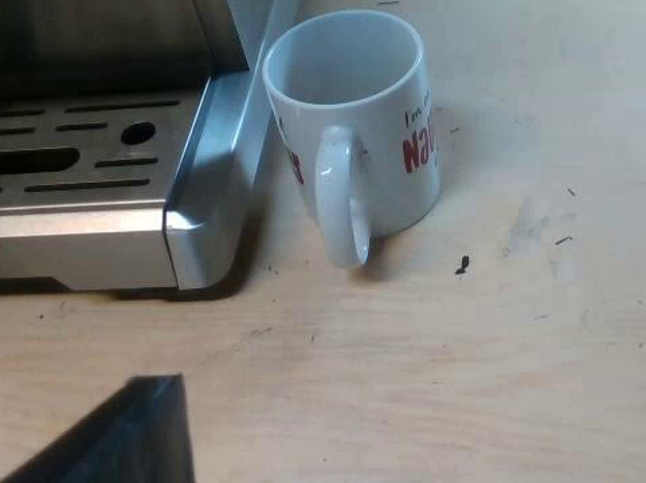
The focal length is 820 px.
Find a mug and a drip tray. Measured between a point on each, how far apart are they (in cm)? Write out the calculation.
Mug: pixel (357, 136), depth ≈ 39.8 cm
Drip tray: pixel (82, 163), depth ≈ 43.5 cm
Difference across the image ≈ 14.8 cm
Depth difference = 43.5 − 39.8 = 3.7 cm
Total distance = √(difference across the image² + depth difference²) = √(14.8² + 3.7²) = 15.3 cm
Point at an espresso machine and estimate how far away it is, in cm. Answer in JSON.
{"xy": [102, 15], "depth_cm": 46.1}
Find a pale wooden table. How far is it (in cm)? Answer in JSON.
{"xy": [559, 337], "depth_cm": 40.0}
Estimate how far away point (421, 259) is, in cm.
44.3
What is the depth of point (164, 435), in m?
0.09
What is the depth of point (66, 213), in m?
0.41
